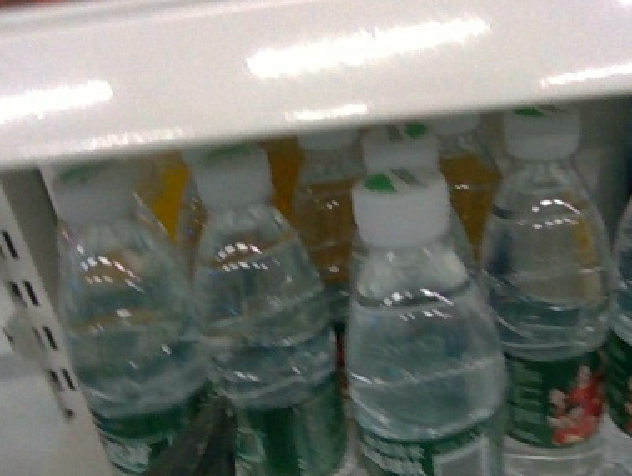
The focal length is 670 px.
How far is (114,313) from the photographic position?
30.1 cm

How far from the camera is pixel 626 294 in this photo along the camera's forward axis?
0.285m

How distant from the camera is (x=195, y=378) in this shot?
0.321 metres

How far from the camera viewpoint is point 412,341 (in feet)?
0.725

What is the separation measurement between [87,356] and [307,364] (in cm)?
10.0

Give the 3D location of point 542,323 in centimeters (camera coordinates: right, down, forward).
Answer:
(10.1, 3.8, 28.9)

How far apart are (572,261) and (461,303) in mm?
85

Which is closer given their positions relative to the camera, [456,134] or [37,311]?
[456,134]

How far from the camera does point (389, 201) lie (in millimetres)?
210

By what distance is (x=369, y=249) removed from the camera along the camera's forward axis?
22.8 centimetres

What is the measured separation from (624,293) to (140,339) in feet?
0.715

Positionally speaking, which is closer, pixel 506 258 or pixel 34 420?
pixel 506 258

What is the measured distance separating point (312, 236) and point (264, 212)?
0.057m

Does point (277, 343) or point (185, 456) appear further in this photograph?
point (277, 343)

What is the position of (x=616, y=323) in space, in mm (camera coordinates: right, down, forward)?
(138, 39, 293)

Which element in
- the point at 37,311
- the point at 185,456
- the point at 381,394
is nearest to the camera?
the point at 185,456

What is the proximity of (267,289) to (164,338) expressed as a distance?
5.6 centimetres

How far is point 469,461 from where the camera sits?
23.3cm

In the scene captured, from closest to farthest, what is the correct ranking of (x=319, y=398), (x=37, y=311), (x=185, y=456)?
(x=185, y=456)
(x=319, y=398)
(x=37, y=311)

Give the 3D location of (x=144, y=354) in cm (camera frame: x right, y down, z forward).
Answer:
(-7.7, 5.3, 30.8)

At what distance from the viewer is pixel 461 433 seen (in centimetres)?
22.8

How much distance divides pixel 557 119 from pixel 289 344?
0.150 metres

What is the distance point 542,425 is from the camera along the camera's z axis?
0.309 meters
